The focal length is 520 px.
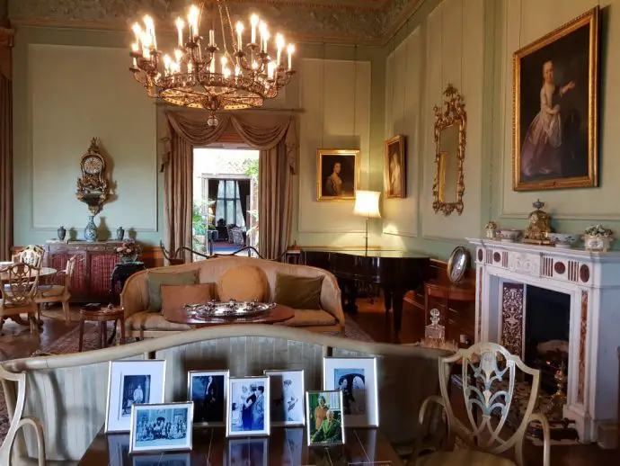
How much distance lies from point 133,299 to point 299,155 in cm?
396

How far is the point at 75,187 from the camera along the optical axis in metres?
7.47

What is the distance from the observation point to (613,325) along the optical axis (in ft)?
9.79

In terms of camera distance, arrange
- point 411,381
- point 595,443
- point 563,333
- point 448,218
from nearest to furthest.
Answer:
point 411,381 < point 595,443 < point 563,333 < point 448,218

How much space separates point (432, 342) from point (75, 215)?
19.2 ft

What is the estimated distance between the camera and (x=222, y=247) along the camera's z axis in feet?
42.2

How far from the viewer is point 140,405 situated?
164 cm

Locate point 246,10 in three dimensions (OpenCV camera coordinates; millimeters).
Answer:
(-937, -3289, 7676)

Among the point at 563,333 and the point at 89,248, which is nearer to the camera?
the point at 563,333

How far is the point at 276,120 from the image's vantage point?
25.3 ft

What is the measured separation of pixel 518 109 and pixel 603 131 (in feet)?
3.11

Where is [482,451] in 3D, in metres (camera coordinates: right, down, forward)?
(0.69, 0.87, 2.07)

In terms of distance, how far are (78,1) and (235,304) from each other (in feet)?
19.0

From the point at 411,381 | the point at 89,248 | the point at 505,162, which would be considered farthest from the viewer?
the point at 89,248

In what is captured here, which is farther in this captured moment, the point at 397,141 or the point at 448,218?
the point at 397,141

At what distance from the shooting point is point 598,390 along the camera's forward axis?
3.00 m

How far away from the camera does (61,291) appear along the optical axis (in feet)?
19.2

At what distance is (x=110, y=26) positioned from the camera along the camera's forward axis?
742 cm

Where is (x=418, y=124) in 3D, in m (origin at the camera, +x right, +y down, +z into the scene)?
(1.36, -1.36, 6.51)

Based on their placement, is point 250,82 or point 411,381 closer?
point 411,381

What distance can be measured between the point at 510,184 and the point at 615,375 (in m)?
1.83

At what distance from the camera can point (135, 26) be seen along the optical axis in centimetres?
380

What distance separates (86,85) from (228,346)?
21.8 feet
